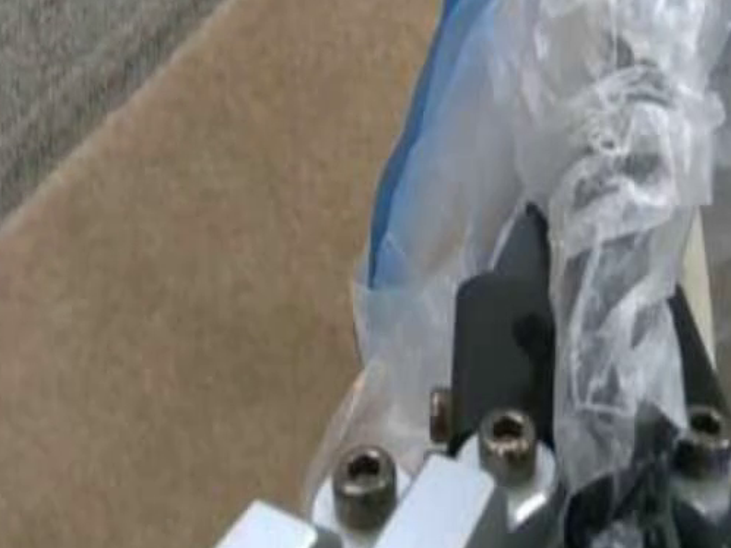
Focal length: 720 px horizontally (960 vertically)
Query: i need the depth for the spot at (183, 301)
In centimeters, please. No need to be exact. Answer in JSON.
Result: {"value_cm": 44}
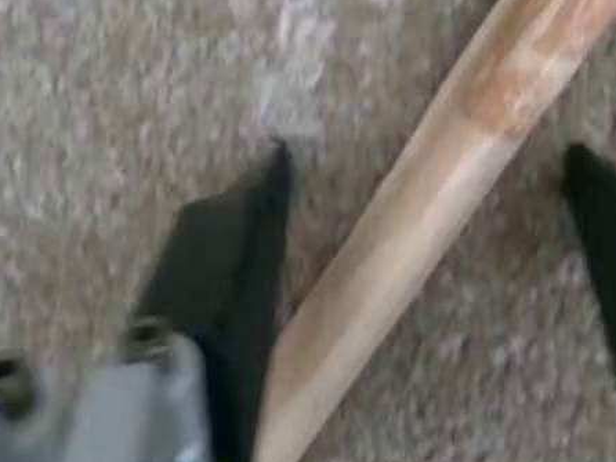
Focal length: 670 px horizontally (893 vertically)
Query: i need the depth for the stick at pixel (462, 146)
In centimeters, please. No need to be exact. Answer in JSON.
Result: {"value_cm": 12}
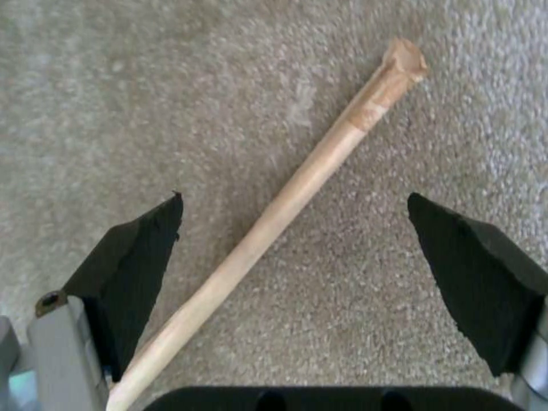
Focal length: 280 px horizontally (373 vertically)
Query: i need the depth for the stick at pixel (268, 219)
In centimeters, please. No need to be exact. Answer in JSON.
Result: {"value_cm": 13}
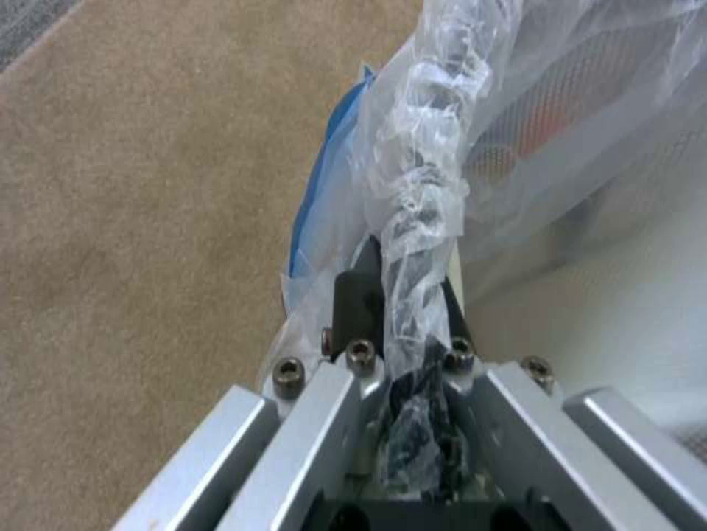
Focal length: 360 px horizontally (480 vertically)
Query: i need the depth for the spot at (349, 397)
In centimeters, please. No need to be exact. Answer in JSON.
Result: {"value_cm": 8}
